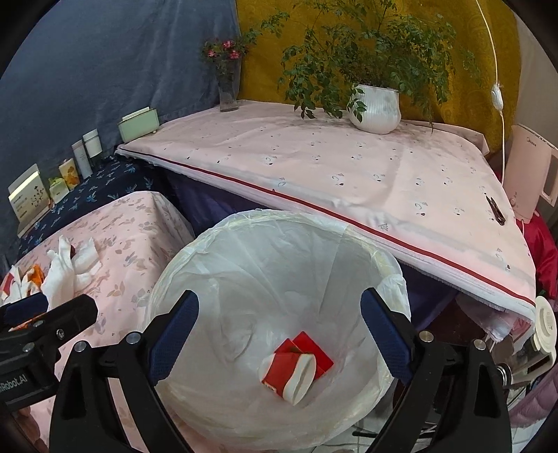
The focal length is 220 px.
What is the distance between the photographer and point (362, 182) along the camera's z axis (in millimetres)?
295

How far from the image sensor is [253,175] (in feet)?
1.052

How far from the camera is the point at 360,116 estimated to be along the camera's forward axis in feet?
1.611

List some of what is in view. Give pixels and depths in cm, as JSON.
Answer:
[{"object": "red card", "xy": [314, 352], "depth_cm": 33.1}, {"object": "green box", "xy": [138, 124], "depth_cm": 69.4}, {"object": "flower vase", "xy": [228, 87], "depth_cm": 89.8}, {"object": "potted plant", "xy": [375, 108], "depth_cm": 45.8}, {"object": "long pink-clothed table", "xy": [331, 167], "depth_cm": 33.5}, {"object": "red-and-white paper cup", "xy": [293, 376], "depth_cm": 28.5}]

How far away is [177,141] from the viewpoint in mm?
529

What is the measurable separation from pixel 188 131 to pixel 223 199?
0.969 feet

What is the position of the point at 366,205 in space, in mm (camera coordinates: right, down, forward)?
(104, -35, 246)

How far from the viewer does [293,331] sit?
1.247 feet

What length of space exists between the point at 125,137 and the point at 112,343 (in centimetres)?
89.9

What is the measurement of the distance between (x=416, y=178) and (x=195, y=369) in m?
0.435

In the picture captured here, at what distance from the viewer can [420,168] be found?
342 millimetres

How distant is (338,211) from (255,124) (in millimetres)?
502

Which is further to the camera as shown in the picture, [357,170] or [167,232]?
[167,232]

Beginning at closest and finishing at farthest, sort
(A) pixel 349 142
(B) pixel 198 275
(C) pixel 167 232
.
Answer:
1. (B) pixel 198 275
2. (C) pixel 167 232
3. (A) pixel 349 142

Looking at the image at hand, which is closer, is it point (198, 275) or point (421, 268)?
point (421, 268)

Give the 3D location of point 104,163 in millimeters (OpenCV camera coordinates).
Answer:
(-876, -352, 765)

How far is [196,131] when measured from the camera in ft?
2.080

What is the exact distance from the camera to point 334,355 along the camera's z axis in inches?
11.89
